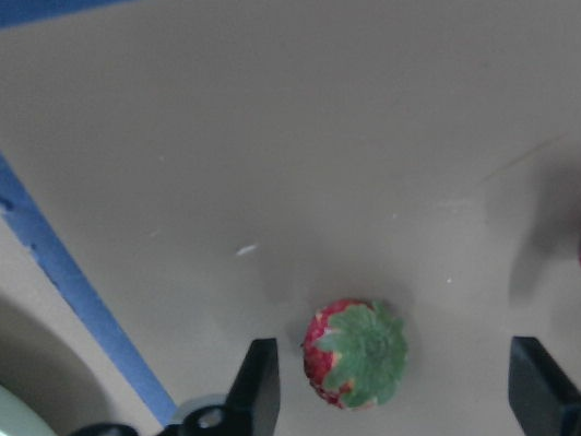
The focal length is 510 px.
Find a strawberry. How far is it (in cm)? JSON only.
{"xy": [355, 348], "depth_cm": 14.2}
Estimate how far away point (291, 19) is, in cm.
10.6
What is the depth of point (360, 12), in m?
0.11
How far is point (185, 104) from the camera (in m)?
0.12
